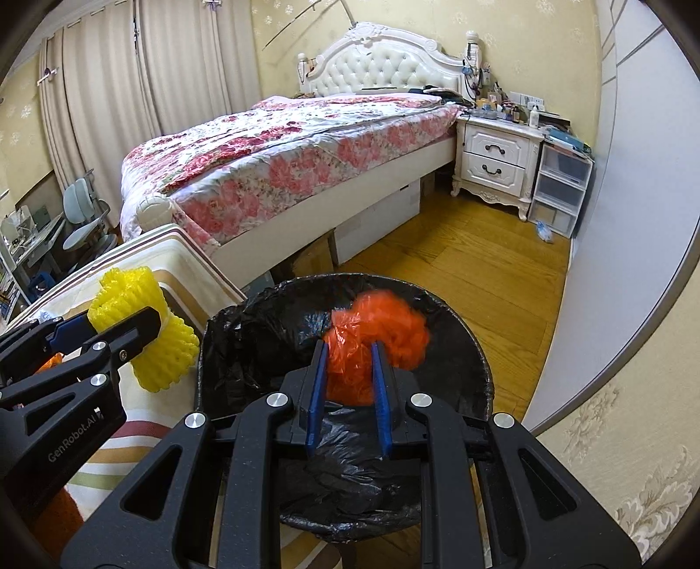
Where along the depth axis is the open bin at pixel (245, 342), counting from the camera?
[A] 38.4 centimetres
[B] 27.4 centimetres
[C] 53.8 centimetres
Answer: [B]
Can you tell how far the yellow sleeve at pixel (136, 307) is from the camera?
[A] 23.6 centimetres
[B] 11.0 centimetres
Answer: [B]
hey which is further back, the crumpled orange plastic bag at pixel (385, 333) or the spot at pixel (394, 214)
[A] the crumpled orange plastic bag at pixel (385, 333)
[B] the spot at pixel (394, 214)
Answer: [B]
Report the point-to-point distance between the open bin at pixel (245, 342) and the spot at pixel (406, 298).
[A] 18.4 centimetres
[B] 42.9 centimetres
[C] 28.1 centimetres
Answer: [A]
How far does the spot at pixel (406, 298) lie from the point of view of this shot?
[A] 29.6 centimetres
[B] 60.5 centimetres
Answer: [A]
